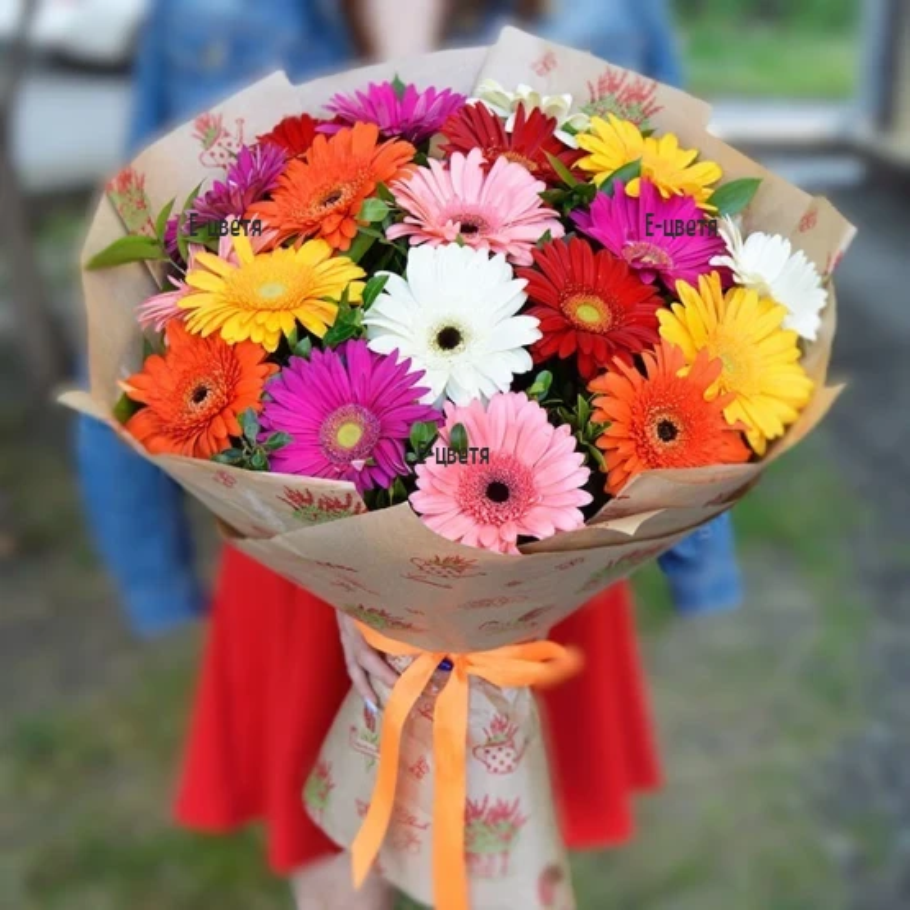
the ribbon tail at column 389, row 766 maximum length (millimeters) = 145
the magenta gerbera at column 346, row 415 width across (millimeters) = 92
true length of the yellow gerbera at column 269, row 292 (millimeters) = 102
